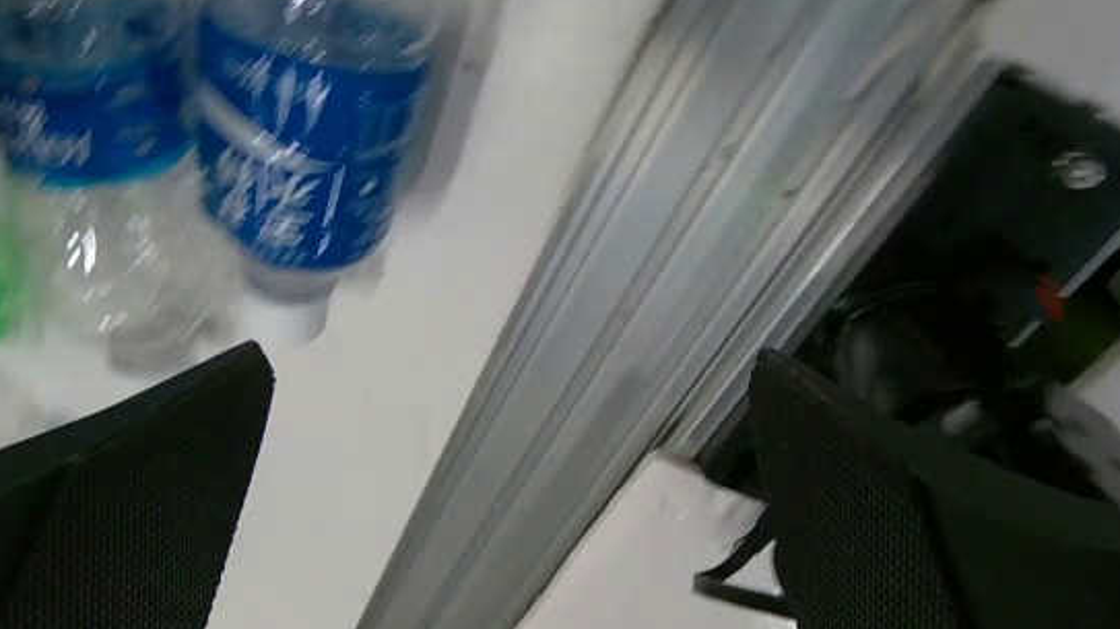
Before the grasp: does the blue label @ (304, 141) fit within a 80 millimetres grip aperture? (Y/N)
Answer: Y
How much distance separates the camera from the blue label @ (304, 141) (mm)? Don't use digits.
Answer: two hundred nineteen millimetres
